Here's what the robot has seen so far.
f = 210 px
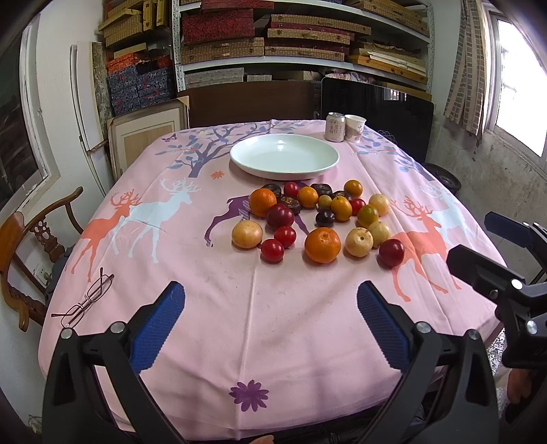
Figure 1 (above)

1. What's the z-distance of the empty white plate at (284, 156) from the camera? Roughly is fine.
Somewhere near 512 mm.
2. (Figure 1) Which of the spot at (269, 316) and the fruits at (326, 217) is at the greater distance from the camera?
The fruits at (326, 217).
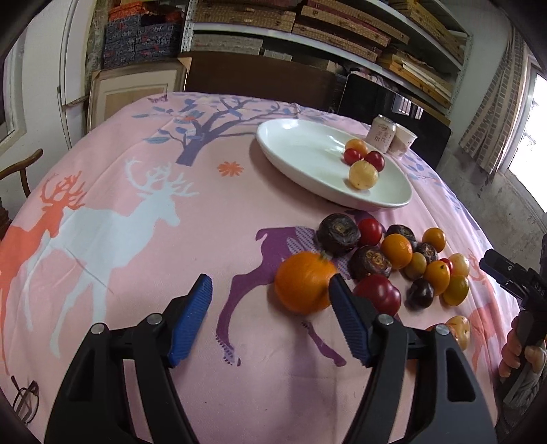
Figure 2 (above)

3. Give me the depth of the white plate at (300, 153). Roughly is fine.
Approximately 316 mm.
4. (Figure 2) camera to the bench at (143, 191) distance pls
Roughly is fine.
I'd estimate 192 mm.
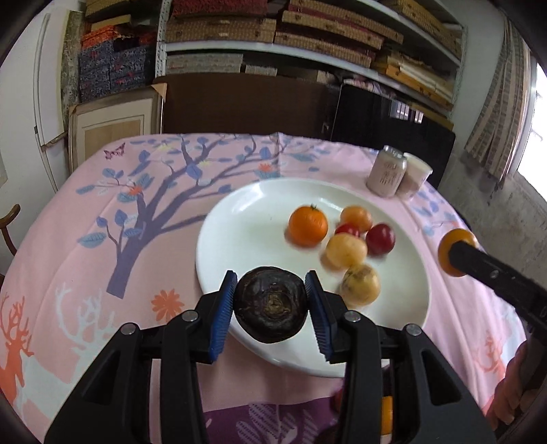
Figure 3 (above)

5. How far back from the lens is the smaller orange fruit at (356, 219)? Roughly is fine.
About 241 mm from the camera.
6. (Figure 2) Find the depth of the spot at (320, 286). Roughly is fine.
Roughly 127 mm from the viewpoint.
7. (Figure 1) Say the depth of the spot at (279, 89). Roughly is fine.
The camera is 1149 mm from the spot at (279, 89).
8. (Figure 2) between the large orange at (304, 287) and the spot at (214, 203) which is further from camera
The spot at (214, 203) is the more distant one.
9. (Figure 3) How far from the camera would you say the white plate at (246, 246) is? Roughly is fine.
The white plate at (246, 246) sits about 225 mm away.
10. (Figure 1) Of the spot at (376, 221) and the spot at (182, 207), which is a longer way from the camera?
I think the spot at (182, 207).
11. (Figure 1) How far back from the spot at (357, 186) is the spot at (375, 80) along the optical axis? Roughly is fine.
Approximately 819 mm.
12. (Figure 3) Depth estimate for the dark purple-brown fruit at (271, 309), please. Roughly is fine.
That's 97 mm.
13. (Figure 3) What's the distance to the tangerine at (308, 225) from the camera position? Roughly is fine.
Looks like 220 mm.
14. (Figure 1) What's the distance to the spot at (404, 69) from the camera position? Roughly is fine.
About 979 mm.
